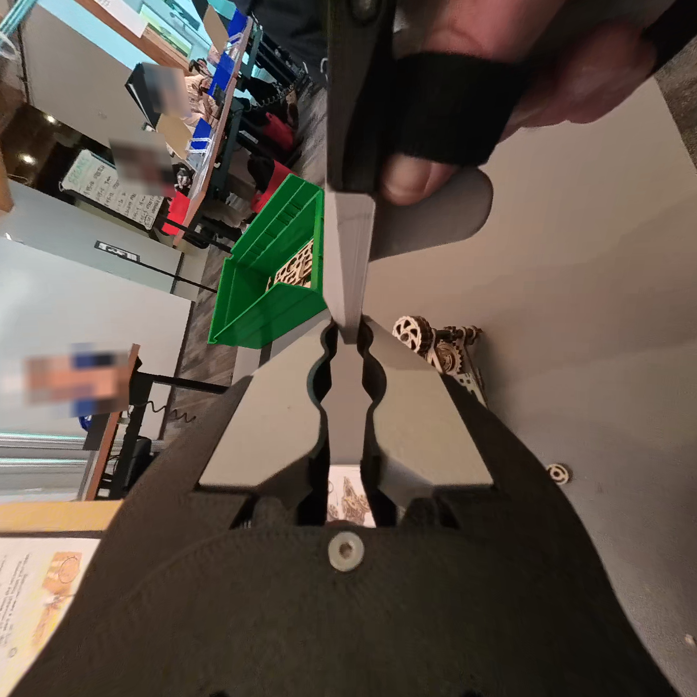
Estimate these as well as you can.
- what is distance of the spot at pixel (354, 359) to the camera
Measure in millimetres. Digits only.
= 390
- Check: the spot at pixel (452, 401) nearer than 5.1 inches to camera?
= yes
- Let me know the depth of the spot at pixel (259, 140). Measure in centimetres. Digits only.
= 289.5
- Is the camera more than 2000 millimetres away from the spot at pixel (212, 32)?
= yes
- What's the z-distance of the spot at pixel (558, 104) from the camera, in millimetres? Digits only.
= 97
